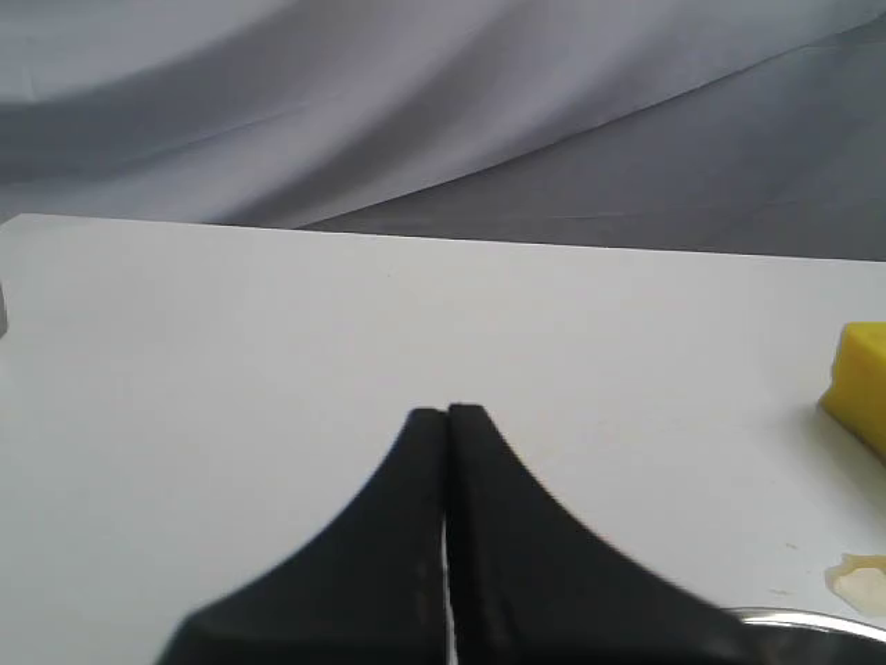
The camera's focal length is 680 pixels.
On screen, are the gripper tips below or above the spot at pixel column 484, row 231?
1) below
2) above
1)
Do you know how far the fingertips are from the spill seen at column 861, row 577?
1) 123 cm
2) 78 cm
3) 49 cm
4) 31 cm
4)
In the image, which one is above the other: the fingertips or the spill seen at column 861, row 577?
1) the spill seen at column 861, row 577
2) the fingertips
2)
